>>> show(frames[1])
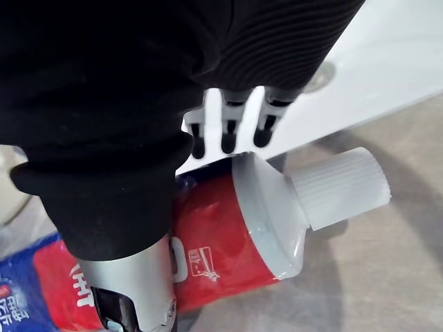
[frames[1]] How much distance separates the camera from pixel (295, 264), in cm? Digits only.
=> 9.2
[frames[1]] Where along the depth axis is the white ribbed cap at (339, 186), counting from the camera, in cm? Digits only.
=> 10.3
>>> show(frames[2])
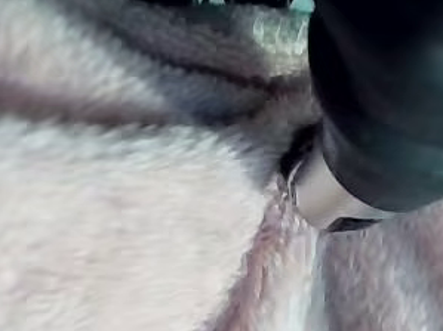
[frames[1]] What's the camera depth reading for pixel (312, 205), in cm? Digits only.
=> 10.5
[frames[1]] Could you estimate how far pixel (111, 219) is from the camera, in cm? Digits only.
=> 6.7
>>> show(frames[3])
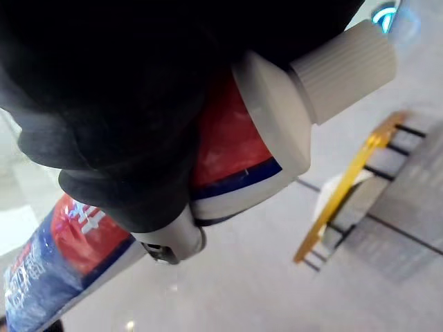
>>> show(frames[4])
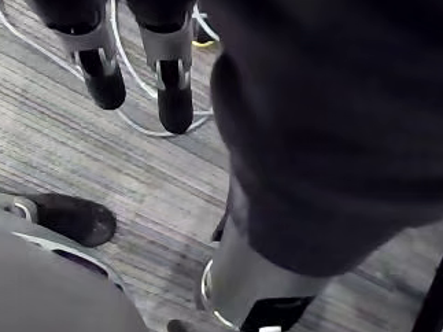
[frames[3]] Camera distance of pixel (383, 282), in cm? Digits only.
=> 45.5
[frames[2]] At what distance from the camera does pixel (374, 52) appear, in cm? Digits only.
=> 5.8
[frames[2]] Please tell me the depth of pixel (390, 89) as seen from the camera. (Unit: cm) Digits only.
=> 5.9
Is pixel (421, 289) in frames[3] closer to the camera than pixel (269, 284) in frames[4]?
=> no
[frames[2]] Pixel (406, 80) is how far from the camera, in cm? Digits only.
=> 5.6
